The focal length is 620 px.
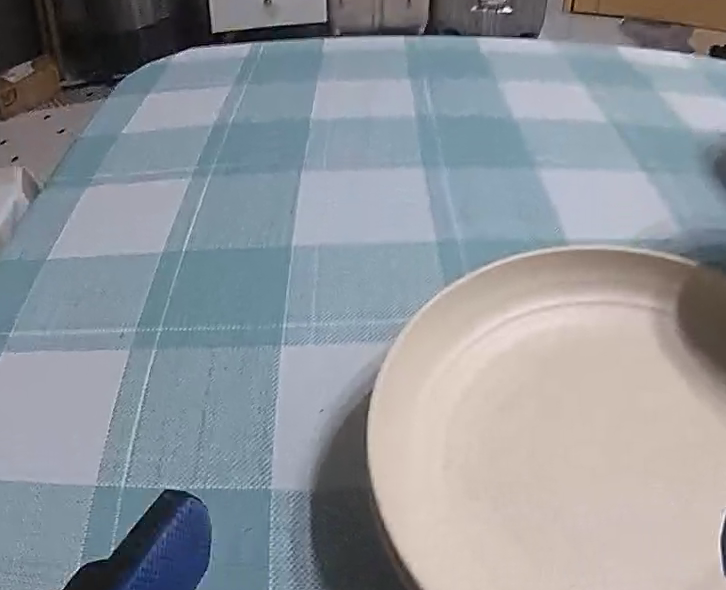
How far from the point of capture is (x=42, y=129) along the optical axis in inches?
71.53

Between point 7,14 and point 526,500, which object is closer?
point 526,500

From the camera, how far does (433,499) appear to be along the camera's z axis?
9.34 inches

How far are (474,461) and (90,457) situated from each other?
0.611ft

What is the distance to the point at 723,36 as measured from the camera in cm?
259.5

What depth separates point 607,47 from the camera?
2.251ft

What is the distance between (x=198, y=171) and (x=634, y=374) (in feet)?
1.157

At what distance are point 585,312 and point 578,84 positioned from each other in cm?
37.9

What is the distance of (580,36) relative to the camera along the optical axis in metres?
2.407

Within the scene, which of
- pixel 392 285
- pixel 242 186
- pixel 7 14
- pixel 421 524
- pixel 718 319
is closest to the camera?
pixel 421 524

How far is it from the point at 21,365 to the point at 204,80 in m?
0.390

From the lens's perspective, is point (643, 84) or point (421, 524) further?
point (643, 84)

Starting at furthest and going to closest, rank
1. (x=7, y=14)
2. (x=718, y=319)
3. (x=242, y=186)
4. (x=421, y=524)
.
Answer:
1. (x=7, y=14)
2. (x=242, y=186)
3. (x=718, y=319)
4. (x=421, y=524)

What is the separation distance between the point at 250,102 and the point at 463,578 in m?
0.477

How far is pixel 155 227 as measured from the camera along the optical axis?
0.415 meters

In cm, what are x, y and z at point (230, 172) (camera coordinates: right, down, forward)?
(-10.5, -9.5, 46.6)

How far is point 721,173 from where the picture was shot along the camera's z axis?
0.459m

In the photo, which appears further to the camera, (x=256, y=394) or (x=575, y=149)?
(x=575, y=149)

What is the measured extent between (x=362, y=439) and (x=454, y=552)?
7.8 cm

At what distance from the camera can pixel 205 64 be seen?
0.644 m

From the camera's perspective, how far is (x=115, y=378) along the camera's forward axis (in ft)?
1.031

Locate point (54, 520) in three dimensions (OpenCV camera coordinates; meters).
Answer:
(-0.150, 0.103, 0.250)

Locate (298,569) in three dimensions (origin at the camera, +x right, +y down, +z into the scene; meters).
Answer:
(-0.030, 0.112, 0.234)
